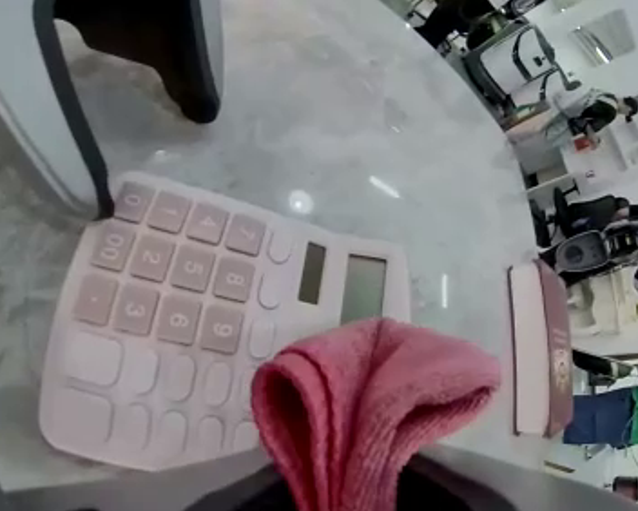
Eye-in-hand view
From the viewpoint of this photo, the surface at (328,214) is 18.0 centimeters away.
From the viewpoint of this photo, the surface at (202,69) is 12.6 centimeters away.
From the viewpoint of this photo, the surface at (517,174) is 46.3 centimeters away.
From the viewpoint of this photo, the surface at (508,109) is 290.9 centimeters away.
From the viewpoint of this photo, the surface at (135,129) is 13.2 centimeters away.
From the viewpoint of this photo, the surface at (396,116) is 26.2 centimeters away.
